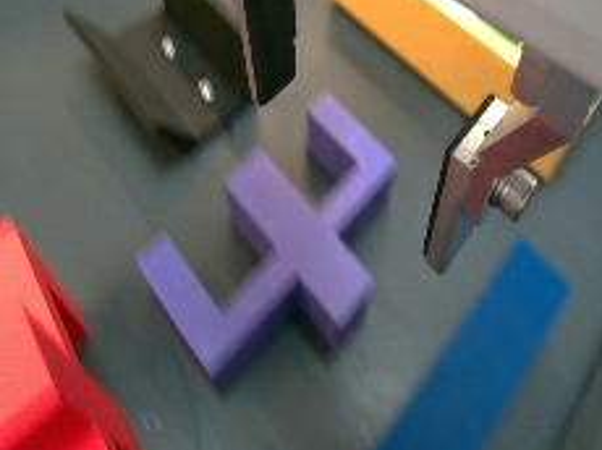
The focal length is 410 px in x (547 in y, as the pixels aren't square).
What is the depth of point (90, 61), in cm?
33.5
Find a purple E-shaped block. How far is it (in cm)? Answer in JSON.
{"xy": [304, 262], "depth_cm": 23.8}
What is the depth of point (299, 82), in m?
0.342
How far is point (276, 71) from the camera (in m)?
0.173
